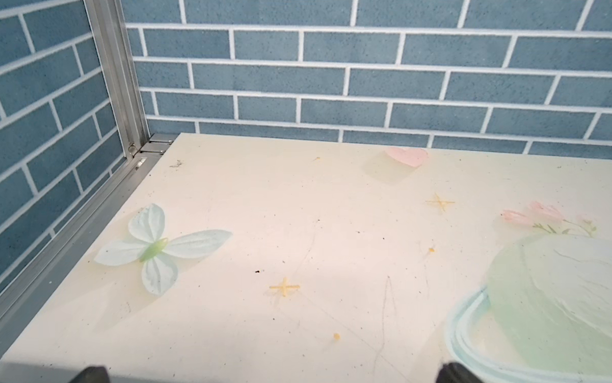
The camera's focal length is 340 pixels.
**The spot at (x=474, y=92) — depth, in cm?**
44.8

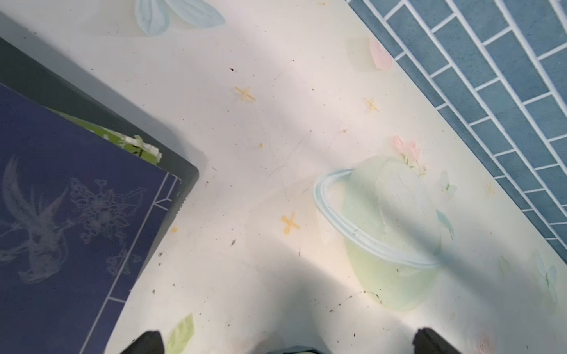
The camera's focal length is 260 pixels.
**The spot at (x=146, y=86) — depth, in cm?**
23.6

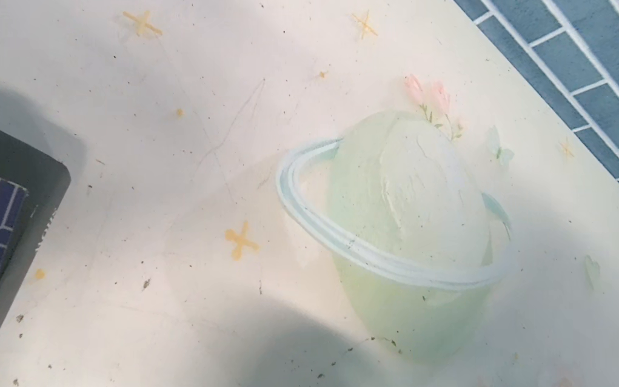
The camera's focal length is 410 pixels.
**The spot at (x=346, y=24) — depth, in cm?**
35.0

